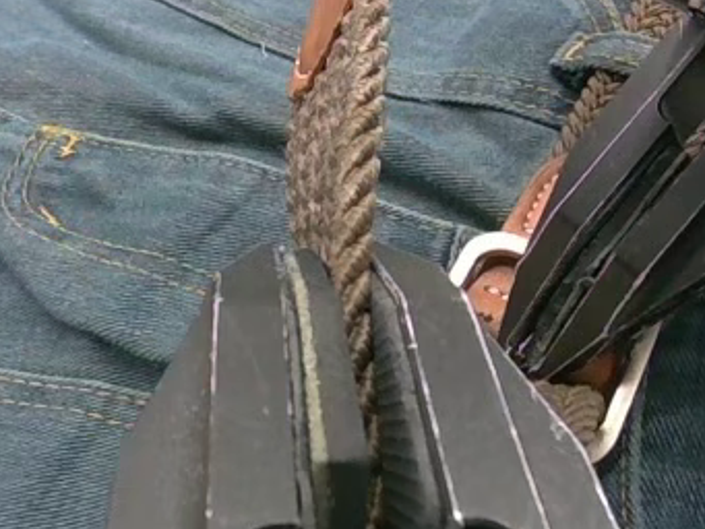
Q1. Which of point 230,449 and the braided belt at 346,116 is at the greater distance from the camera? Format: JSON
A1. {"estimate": "braided belt at 346,116"}

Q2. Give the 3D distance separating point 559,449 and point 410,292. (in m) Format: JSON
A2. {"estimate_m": 0.020}

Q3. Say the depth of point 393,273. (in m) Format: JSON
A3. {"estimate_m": 0.079}

